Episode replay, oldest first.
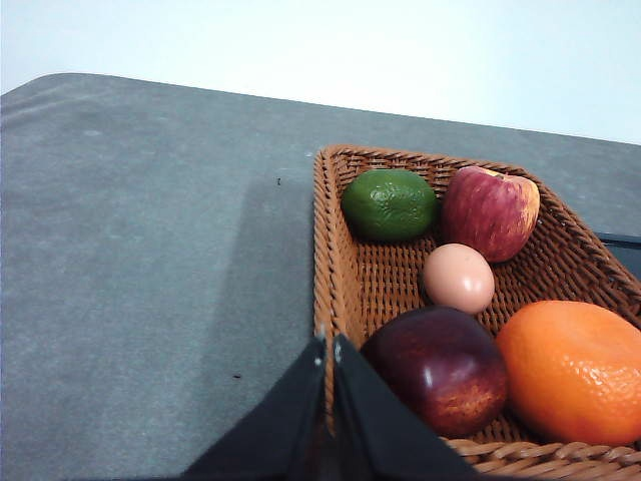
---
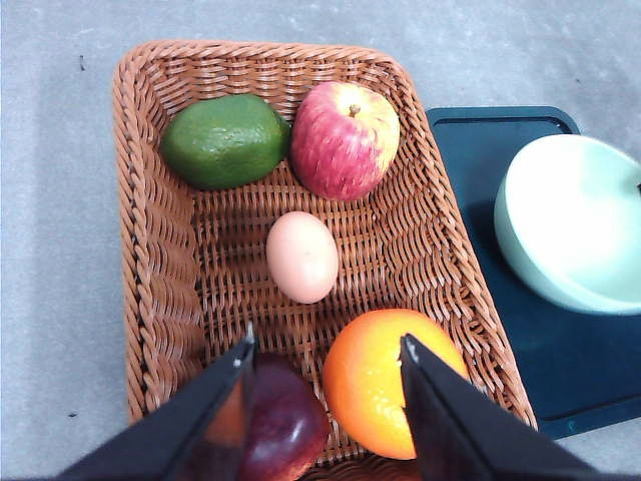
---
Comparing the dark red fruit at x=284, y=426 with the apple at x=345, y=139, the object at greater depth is the apple.
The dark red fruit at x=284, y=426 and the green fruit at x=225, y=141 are 163 mm apart.
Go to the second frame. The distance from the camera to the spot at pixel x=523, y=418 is 243 mm.
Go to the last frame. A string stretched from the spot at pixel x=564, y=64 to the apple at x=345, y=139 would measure 339 mm.
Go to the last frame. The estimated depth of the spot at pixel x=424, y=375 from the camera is 102 mm.
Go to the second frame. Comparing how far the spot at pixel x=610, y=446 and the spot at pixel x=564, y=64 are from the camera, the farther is the spot at pixel x=564, y=64.
